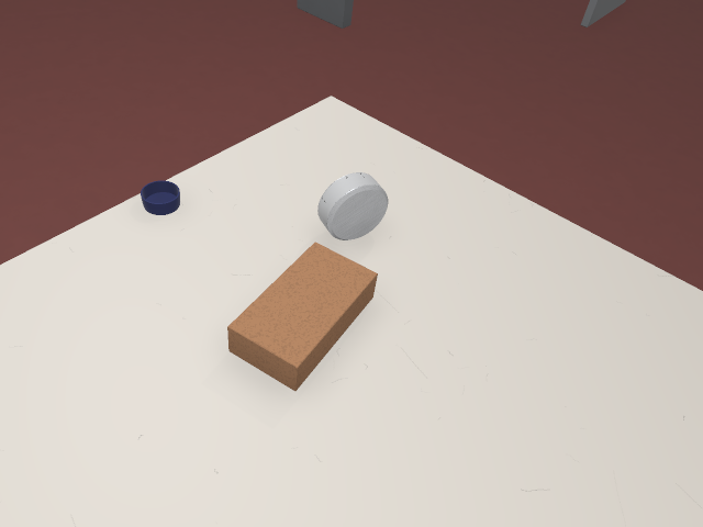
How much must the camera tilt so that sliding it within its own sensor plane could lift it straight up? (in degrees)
Approximately 45 degrees.
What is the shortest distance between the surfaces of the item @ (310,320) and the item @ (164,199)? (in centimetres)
Approximately 19.5 cm.
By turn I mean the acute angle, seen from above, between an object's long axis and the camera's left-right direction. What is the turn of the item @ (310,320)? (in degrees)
Approximately 59 degrees.
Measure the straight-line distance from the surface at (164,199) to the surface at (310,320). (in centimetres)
Approximately 29.7 cm.
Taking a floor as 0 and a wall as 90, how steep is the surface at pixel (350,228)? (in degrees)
Approximately 90 degrees.
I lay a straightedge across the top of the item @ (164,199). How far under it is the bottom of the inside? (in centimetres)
Approximately 1.7 cm.
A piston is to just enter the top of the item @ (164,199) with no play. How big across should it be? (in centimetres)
Approximately 4.4 cm.
